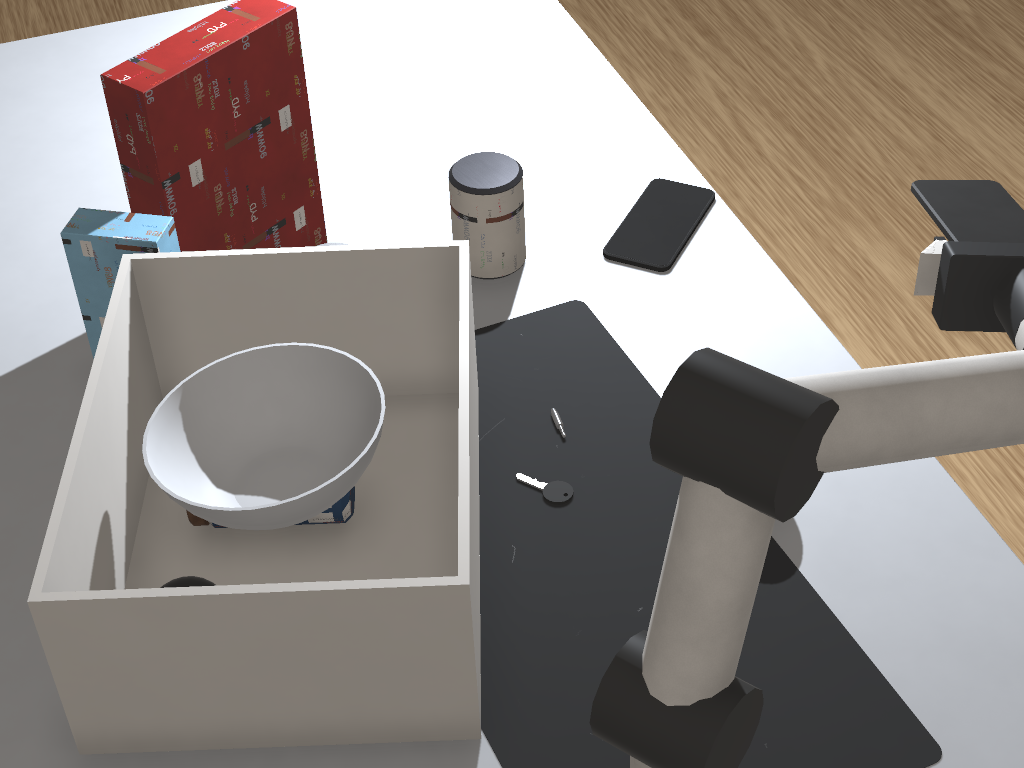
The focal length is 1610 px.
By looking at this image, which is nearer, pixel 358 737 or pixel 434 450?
pixel 358 737

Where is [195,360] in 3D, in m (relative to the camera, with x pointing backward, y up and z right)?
(-1.466, 0.021, -0.288)

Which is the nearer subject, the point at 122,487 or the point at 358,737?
the point at 358,737

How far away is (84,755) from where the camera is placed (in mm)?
1204

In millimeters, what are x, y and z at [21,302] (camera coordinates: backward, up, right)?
(-1633, 83, -497)

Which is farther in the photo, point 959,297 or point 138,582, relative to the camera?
point 138,582

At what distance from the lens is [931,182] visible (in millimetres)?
1300

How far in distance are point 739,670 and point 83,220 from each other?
0.692 m

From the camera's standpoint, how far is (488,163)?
5.241 ft

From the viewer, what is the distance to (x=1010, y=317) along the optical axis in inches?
42.73

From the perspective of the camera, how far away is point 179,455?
130.8 cm

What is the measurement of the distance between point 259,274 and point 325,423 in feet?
0.510

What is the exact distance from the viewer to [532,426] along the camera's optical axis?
1463 millimetres

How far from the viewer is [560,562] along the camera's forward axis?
4.380 ft

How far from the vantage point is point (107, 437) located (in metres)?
1.290

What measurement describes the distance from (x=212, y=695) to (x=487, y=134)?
873 mm

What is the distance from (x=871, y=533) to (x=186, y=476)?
1.861 feet
